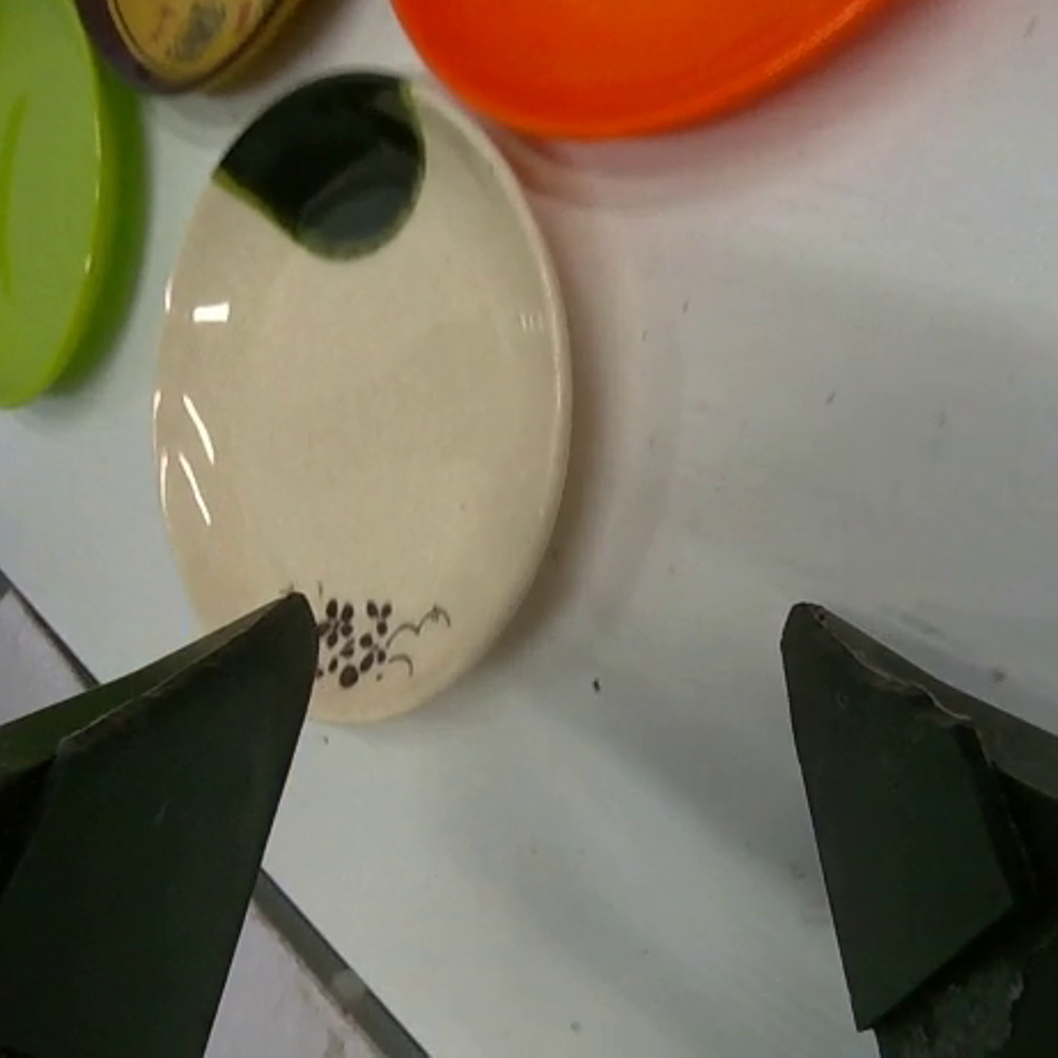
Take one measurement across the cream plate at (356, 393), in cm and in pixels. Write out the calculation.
Real size: about 14.8 cm
Edges: (362, 69), (362, 721)
Size in the image = 721 - 69 = 652 px
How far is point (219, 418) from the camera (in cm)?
26.1
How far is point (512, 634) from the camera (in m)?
0.20
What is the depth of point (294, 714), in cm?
14.0
